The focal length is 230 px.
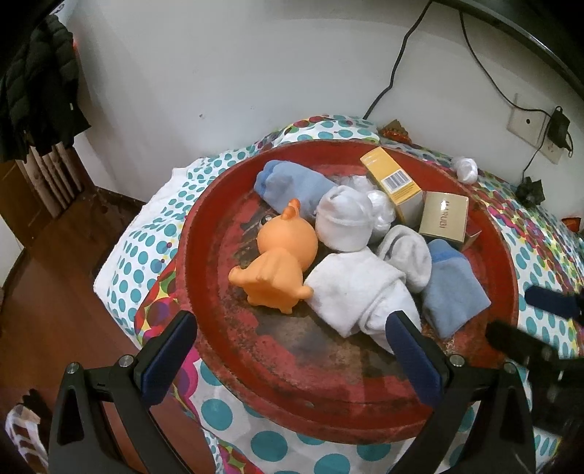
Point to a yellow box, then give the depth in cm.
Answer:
(391, 182), 19.5 cm

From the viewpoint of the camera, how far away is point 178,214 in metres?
0.46

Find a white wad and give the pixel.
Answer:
(464,169)

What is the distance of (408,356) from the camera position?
0.08 m

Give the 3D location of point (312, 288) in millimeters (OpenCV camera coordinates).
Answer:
(14, 27, 149)

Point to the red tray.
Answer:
(226, 350)

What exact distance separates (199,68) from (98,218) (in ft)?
3.89

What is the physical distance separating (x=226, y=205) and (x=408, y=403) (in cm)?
25.1

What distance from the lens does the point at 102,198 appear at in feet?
3.22

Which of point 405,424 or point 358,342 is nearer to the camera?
point 405,424

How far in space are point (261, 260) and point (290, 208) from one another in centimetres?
4.4

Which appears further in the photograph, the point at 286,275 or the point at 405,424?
the point at 286,275

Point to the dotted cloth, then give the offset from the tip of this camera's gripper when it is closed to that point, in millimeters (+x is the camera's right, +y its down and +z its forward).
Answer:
[153,233], offset (-255, -62, 231)

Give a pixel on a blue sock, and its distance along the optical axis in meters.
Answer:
(451,292), 0.138 meters

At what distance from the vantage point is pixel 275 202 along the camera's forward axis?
0.23 metres

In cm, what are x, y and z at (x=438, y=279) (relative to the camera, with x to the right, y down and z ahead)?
(11.3, 2.4, 14.5)

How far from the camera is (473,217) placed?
203 millimetres

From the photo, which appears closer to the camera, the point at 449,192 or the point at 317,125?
the point at 449,192

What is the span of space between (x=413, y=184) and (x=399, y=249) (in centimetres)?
7.1

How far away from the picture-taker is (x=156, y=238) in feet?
1.16

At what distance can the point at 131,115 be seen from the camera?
60.1 centimetres

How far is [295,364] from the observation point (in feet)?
0.47

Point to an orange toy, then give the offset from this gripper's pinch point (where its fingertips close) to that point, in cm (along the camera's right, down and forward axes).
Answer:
(279, 262), offset (-0.7, -2.5, 1.4)
